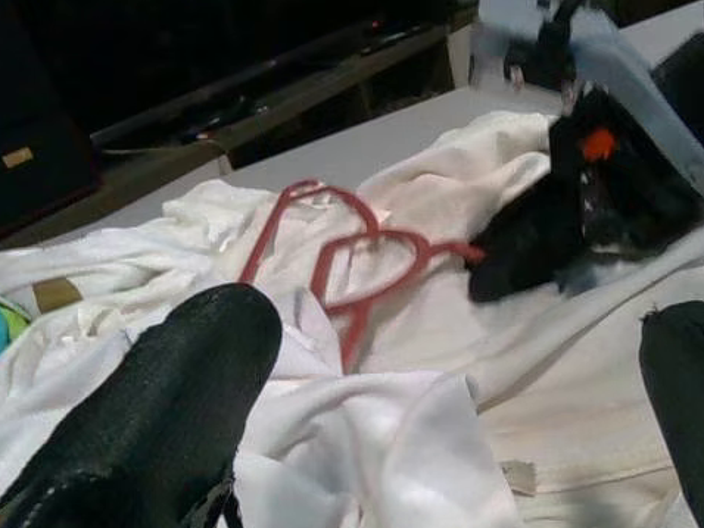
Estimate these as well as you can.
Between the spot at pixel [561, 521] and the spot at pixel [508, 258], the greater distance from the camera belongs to the spot at pixel [508, 258].
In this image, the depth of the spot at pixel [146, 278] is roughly 16.1 inches.
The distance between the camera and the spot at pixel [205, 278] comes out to 15.6 inches.
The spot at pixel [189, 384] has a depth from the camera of 2.9 inches.
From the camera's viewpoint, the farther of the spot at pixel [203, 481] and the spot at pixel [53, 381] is the spot at pixel [53, 381].
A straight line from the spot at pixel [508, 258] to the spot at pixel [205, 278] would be 8.4 inches long.
